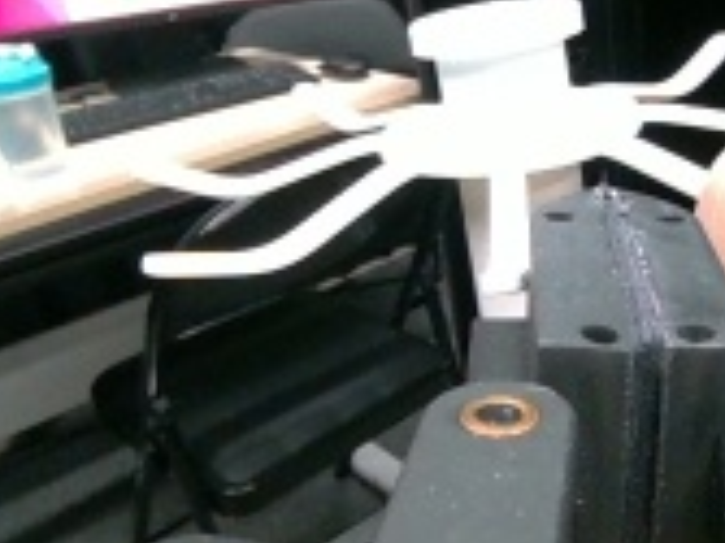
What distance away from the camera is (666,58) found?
4.752 ft

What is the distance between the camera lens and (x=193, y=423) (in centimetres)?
128.0

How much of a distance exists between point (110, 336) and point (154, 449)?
1.794ft

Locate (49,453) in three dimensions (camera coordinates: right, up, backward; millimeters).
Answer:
(-634, -382, -2118)

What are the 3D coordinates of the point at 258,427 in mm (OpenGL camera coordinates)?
(-126, -200, -1251)

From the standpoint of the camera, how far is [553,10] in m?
0.134

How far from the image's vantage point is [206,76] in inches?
66.50

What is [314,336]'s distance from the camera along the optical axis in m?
1.457

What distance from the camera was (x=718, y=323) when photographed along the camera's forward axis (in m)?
0.083

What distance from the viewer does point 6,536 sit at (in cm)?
188.4

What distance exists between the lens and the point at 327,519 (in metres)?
1.751

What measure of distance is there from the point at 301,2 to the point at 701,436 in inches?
71.26

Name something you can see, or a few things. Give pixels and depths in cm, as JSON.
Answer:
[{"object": "rack", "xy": [501, 128], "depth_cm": 13.4}]

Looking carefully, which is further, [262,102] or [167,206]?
[262,102]

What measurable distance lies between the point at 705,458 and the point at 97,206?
1.111 m

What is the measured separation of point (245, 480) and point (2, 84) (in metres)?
0.571
